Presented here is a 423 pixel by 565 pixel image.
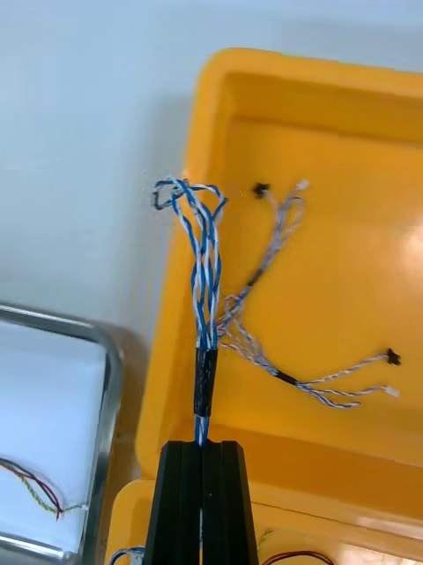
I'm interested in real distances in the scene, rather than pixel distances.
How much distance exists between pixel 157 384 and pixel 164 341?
32 mm

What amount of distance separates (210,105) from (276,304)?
163 mm

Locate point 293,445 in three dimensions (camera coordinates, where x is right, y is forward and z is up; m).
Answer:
(0.077, 0.301, -0.142)

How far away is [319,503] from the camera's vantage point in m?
0.25

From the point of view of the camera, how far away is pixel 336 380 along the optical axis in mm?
299

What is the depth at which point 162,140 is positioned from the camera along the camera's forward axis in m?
0.30

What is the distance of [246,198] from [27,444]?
308mm

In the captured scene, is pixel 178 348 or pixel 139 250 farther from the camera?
pixel 139 250

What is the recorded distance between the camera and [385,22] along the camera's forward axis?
0.913 ft

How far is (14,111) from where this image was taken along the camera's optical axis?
30.9 centimetres

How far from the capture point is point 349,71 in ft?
0.73

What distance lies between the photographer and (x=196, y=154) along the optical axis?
236mm

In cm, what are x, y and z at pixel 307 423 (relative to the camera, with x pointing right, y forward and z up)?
(9.1, 30.5, -12.4)

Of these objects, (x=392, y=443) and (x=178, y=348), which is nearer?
(x=178, y=348)

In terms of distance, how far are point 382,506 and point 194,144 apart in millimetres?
287

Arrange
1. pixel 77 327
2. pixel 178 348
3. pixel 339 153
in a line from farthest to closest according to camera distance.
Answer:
pixel 77 327
pixel 339 153
pixel 178 348

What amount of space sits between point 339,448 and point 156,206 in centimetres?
26.6

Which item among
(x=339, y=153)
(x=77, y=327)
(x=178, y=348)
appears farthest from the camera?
(x=77, y=327)

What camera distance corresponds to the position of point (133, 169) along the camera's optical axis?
30.4 centimetres

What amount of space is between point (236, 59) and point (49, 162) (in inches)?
7.22

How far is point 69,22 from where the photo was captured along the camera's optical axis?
11.78 inches

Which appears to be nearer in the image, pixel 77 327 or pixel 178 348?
pixel 178 348

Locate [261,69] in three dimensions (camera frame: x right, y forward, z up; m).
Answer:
(0.038, 0.229, 0.141)
